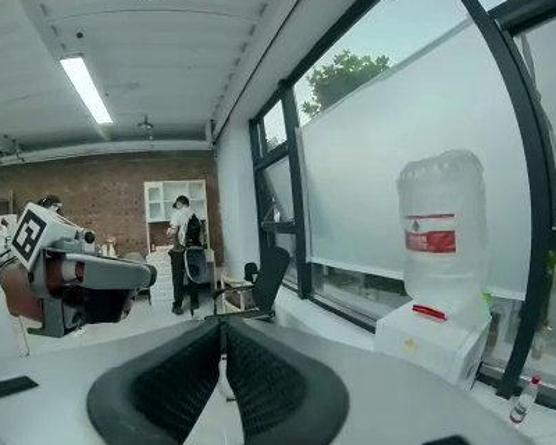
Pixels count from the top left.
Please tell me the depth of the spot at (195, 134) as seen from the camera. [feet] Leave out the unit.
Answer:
10.5
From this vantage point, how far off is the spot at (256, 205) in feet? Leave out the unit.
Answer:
9.4
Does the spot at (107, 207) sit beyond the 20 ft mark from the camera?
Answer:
no
